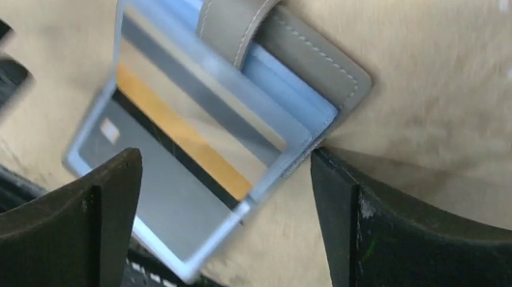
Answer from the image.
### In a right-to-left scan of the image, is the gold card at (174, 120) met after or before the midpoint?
after

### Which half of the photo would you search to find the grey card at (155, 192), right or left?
left

